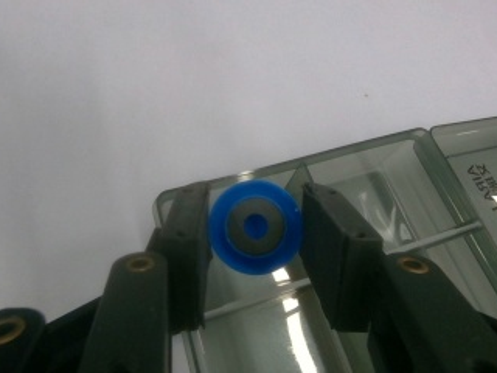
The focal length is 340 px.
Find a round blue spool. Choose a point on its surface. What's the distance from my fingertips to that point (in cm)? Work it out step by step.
Where the fingertips would meet: at (251, 206), depth ≈ 11.2 cm
Round blue spool: at (249, 263), depth ≈ 8.9 cm
Ahead = object depth − fingertip depth = 8.9 − 11.2 = -2.3 cm
Right of the fingertips ≈ -0.2 cm
Down from the fingertips ≈ 1.4 cm
Distance = √(ahead² + right² + down²) = √((-2.3)² + (-0.2)² + 1.4²) = 2.7 cm
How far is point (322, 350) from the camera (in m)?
0.155
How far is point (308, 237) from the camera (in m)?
0.086
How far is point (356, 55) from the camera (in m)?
0.230
